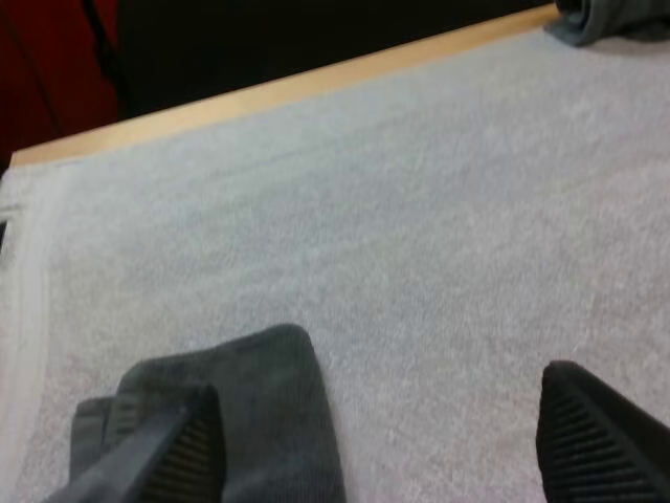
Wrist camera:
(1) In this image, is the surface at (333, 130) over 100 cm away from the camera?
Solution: No
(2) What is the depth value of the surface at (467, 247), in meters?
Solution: 0.454
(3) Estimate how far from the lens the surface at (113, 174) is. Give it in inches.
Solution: 23.2
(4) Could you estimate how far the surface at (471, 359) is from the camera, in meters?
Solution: 0.386
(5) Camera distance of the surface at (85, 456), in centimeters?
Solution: 35.9
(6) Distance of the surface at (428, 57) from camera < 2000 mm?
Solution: Yes
